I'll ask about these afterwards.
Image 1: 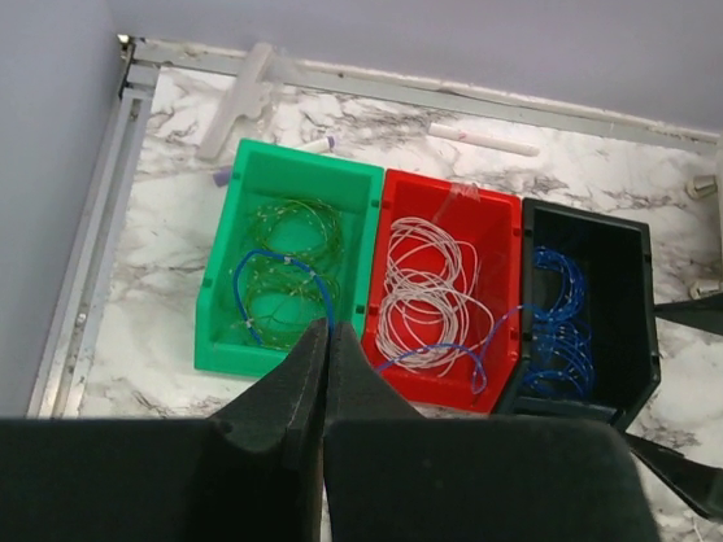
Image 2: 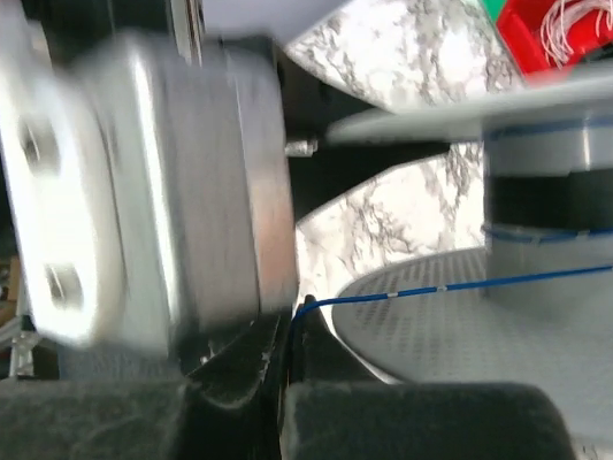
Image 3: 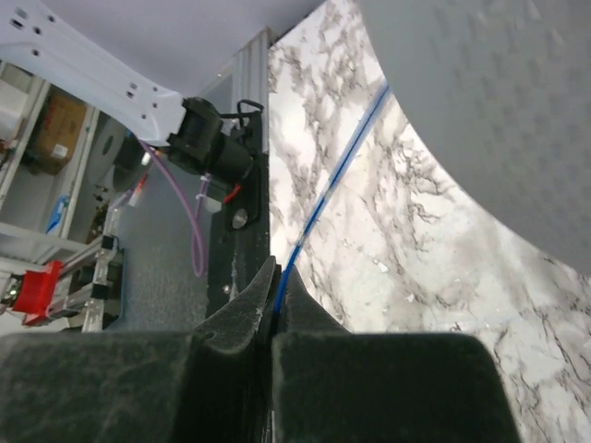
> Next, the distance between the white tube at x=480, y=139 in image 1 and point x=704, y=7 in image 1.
223 mm
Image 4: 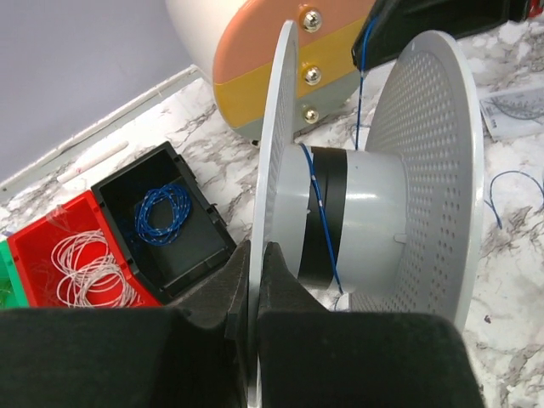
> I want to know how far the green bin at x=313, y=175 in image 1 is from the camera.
426 mm
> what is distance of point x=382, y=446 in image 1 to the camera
32 mm
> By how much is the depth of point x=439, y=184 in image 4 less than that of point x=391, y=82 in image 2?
441 mm
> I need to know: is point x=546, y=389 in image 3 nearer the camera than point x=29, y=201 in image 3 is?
yes
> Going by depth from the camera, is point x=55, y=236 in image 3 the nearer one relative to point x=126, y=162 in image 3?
no
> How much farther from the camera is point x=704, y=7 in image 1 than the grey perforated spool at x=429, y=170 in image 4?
324 mm
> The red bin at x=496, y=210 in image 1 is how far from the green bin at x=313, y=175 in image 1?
161 mm
